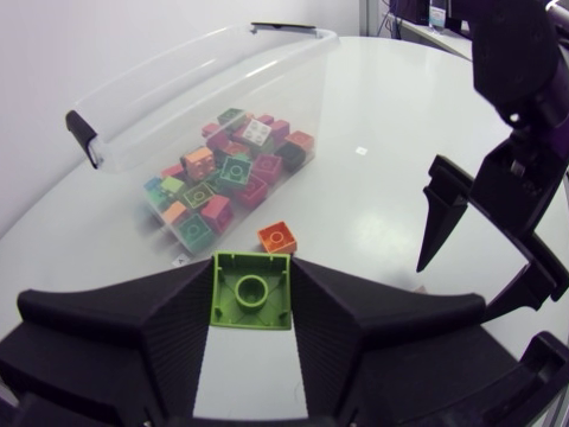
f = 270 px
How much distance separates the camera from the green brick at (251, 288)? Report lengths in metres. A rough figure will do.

0.10 metres.

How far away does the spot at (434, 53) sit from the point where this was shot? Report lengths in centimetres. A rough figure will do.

69 centimetres.

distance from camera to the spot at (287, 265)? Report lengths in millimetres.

104 millimetres.

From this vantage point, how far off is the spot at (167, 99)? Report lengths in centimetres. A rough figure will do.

31 centimetres.

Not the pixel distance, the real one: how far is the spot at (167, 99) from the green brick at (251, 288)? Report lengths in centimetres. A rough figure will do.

30 centimetres.

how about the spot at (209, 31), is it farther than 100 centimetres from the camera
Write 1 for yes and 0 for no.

0

